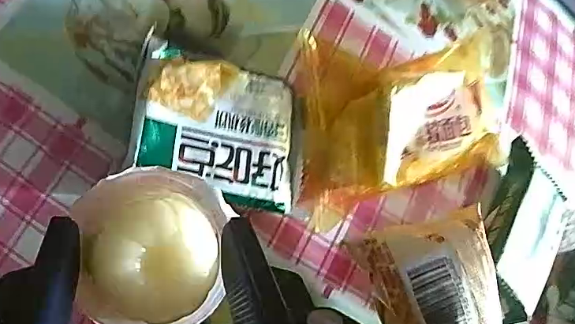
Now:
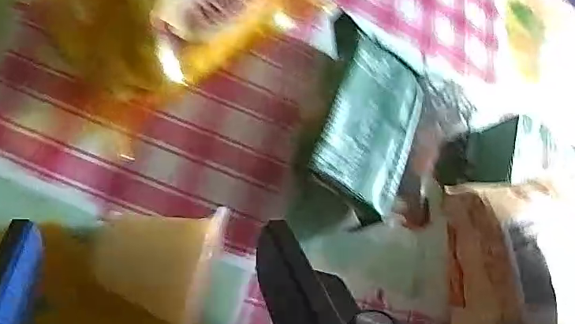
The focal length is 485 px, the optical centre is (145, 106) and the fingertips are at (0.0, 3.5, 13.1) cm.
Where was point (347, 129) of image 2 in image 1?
[518, 242]
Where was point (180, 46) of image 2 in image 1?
[406, 157]
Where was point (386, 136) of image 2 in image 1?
[540, 250]
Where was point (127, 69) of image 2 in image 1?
[359, 165]
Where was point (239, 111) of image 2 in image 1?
[435, 213]
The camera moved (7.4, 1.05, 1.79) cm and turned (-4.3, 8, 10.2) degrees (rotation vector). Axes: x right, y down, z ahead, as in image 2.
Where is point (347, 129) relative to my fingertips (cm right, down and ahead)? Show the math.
In image 1: (518, 242)
Lens distortion: too large to triangulate
Estimated depth ~ 17.1 cm
Right of the camera ~ 7.6 cm
Down from the camera ~ 0.9 cm
From the fingertips = (right, down, depth) - fingertips = (7.6, 0.9, 17.1) - (0.0, 3.5, 13.1) = (7.6, -2.6, 4.0) cm
Would the fingertips close on that exact spot? no
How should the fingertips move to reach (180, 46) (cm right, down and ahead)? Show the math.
In image 1: (406, 157)
Lens distortion: too large to triangulate
Estimated depth ~ 16.1 cm
Right of the camera = (x - centre x) * depth / focal length = (180 - 145) * 16.1 / 485 = 1.2 cm
Down from the camera = (y - centre y) * depth / focal length = (46 - 106) * 16.1 / 485 = -2.0 cm
From the fingertips = (right, down, depth) - fingertips = (1.2, -2.0, 16.1) - (0.0, 3.5, 13.1) = (1.2, -5.5, 3.0) cm
Would the fingertips close on that exact spot? no
